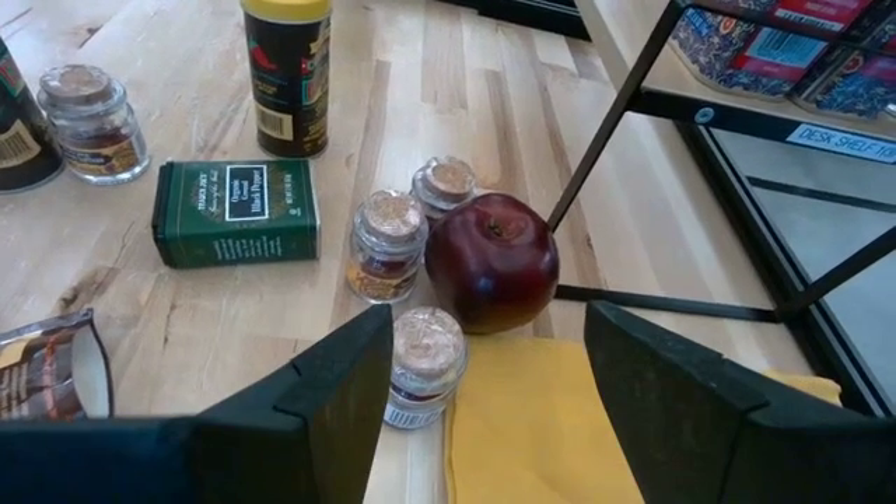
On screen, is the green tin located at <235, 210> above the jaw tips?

Yes.

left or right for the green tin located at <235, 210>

Pretty sure it's left.

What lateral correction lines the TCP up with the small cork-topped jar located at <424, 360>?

2.0 cm to the left, approximately.

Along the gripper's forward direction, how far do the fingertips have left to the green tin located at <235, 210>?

Approx. 13.5 cm.

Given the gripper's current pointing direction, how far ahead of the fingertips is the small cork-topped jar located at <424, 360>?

Something like 6.2 cm.

